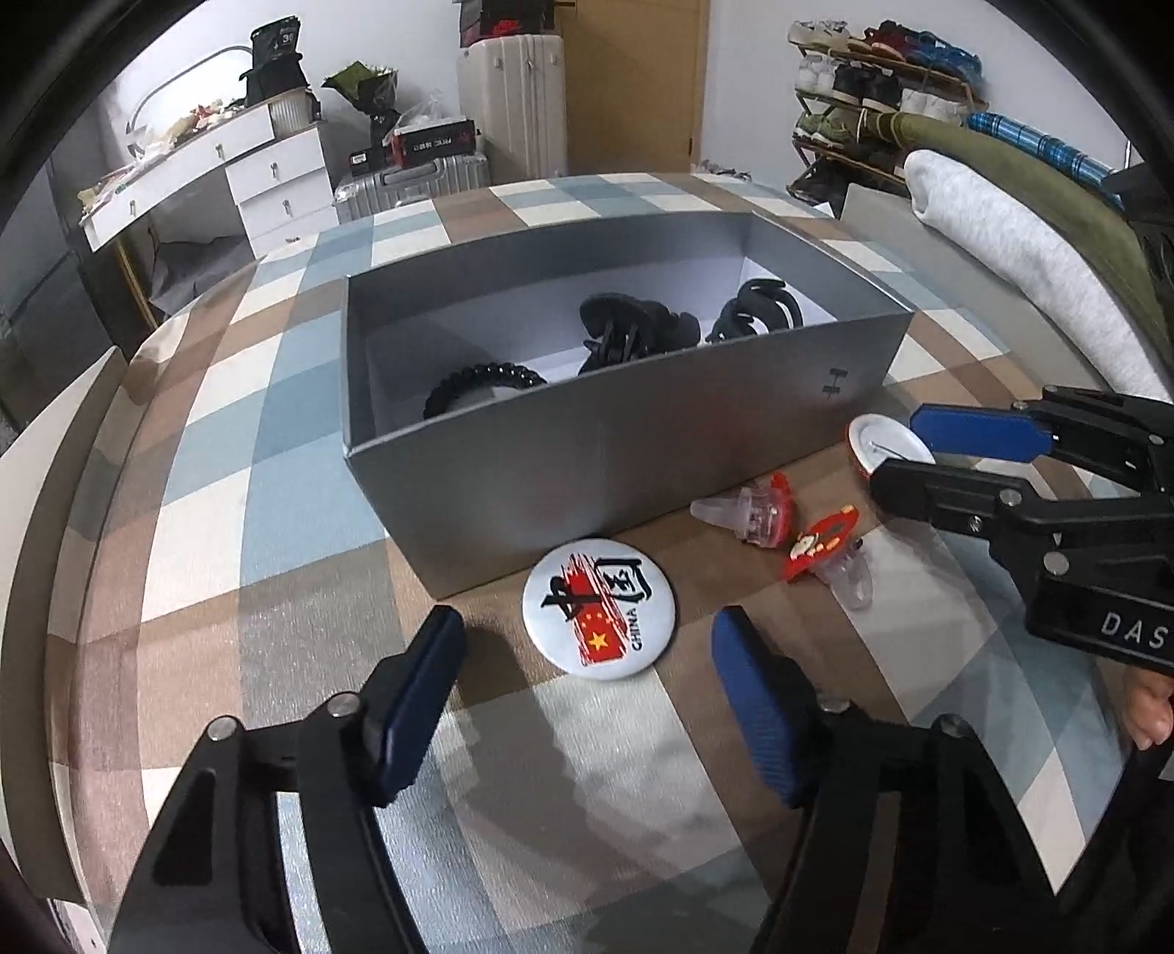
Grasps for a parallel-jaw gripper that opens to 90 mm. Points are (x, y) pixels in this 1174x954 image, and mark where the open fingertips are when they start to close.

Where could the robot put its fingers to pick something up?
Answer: [[753, 634], [864, 496]]

